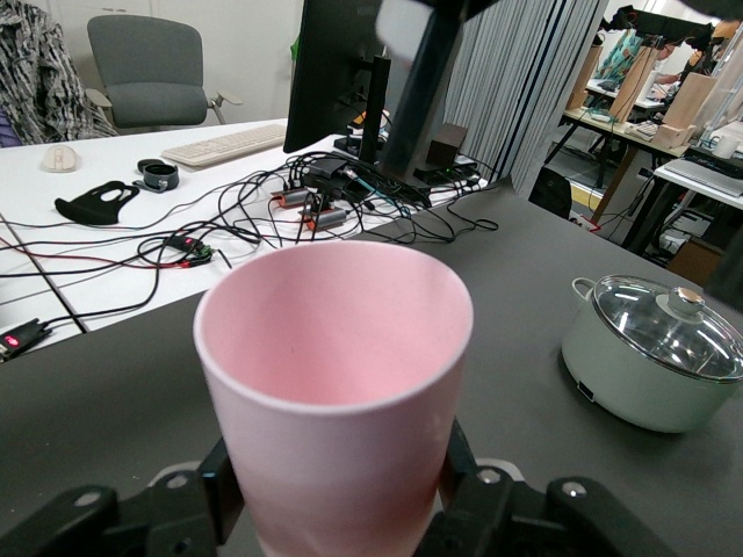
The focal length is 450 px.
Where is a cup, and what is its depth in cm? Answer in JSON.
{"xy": [331, 342], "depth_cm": 14.9}
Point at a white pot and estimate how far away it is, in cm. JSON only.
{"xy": [651, 354], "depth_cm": 62.1}
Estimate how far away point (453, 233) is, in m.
1.078
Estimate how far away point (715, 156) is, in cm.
215.0
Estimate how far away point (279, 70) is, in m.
2.557
